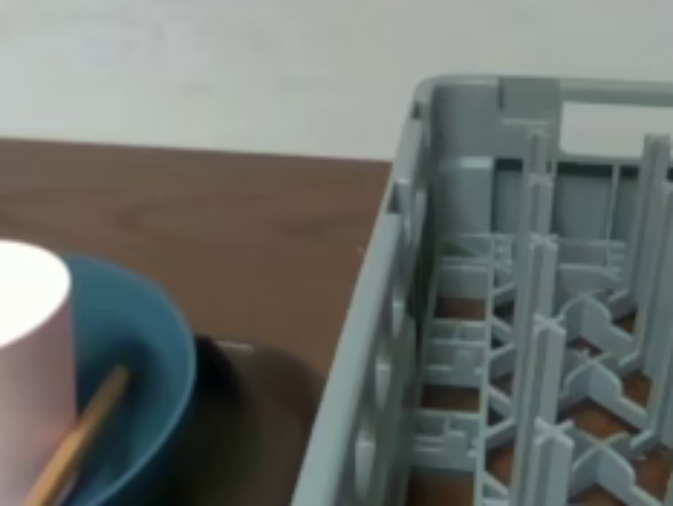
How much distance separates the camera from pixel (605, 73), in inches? The depth is 22.7 in.
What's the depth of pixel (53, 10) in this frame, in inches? 24.7 in.
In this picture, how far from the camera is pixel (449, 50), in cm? 58.8 cm from the camera.
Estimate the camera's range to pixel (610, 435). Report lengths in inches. Its depth is about 14.4 in.
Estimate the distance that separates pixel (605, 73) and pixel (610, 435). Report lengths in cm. The distance is about 28.4 cm.
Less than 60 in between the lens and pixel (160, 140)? Yes
